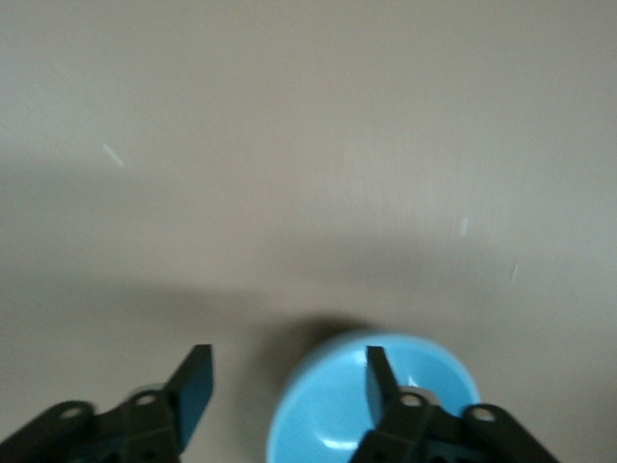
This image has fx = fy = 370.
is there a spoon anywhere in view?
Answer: no, there's no spoon in view.
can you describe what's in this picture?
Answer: two black gripper fingers are at the bottom of the view, one of them over a shiny light blue bowl on a plain greyish surface with a few light scratch-like marks.
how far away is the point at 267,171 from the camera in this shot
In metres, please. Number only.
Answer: 0.237
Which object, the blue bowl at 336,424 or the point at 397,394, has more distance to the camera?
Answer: blue bowl at 336,424
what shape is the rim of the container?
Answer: round, like a circle
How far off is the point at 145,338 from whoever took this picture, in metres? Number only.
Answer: 0.237
